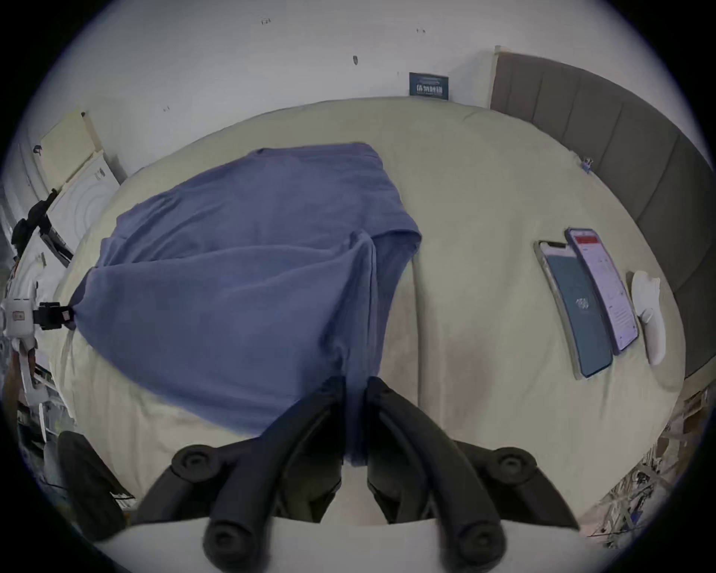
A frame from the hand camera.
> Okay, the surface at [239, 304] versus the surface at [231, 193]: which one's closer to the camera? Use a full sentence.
From the camera's viewpoint, the closer of the surface at [239, 304] and the surface at [231, 193] is the surface at [239, 304].
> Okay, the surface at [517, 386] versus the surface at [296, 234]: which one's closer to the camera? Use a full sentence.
From the camera's viewpoint, the closer of the surface at [517, 386] and the surface at [296, 234] is the surface at [517, 386].
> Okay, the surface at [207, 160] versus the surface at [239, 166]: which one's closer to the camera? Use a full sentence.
From the camera's viewpoint, the closer of the surface at [207, 160] and the surface at [239, 166] is the surface at [239, 166].
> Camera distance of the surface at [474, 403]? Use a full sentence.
In this image, the depth of the surface at [474, 403] is roughly 109 mm.
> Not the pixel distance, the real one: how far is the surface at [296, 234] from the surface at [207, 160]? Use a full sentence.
Measured point to point, the surface at [296, 234] and the surface at [207, 160] are 437 mm apart.
